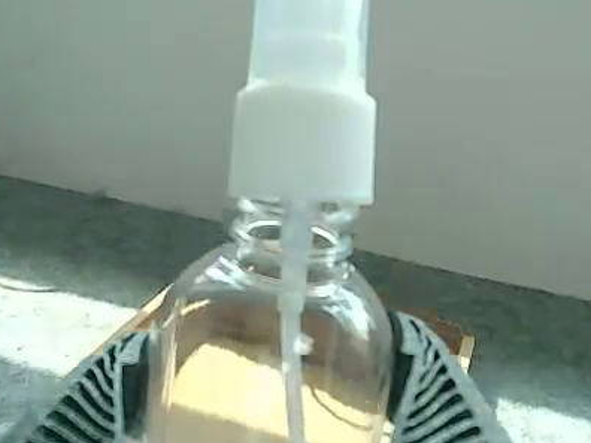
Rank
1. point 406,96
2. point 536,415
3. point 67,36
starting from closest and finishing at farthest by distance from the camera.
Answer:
point 536,415 < point 406,96 < point 67,36

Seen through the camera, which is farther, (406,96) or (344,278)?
(406,96)

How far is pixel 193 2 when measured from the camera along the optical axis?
0.448 metres

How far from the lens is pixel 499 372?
387 millimetres

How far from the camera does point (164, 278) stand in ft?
1.414

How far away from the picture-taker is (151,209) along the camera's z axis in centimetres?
51.3

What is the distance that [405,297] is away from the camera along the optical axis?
1.459ft

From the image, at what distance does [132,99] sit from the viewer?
48.8 centimetres

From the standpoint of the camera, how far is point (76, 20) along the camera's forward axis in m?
0.473

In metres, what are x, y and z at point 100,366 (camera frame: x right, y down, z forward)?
(-0.032, 0.024, 0.111)

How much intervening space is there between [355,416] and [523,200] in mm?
374

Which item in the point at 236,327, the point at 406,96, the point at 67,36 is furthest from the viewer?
the point at 67,36

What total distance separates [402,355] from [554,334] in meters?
0.347

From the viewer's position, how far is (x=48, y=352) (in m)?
0.355

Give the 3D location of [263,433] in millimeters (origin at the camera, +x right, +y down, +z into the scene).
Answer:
(-5, 34, 107)

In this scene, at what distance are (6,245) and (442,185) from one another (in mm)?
295

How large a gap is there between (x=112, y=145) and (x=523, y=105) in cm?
29.4

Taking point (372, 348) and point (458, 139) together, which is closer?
point (372, 348)

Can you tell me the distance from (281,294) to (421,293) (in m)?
0.358

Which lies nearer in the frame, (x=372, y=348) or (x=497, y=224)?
(x=372, y=348)

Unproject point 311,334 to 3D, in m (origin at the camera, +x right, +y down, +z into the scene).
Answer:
(0.003, 0.018, 0.108)

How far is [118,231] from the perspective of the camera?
47.8 cm

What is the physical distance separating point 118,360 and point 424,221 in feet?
1.254
